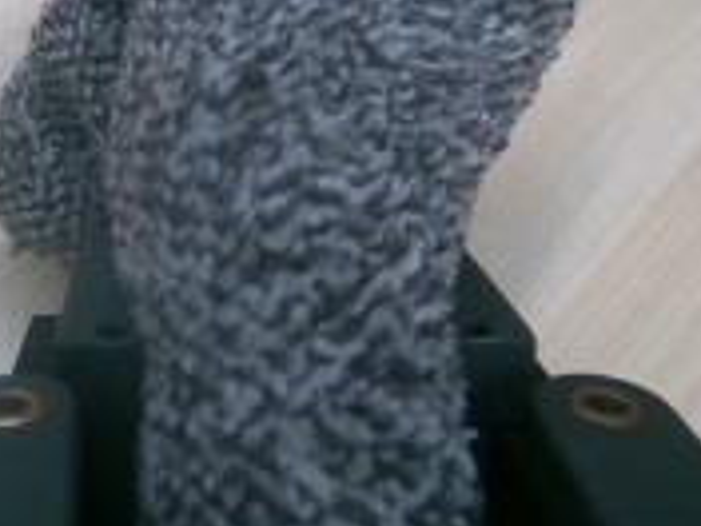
Seen from the camera, the surface at <591, 125> lies at a depth of 16.5 centimeters.
The surface at <53, 268> appears at a camera distance of 12.9 centimeters.
Along the camera's viewing axis, the surface at <551, 257> is 15.0 centimeters out.
From the lens, the surface at <33, 284> is about 12.7 centimeters away.
The surface at <523, 376> has a depth from the camera of 8.3 centimeters.
Measured point to point, the surface at <523, 376> and the surface at <591, 125> are 9.3 centimeters apart.
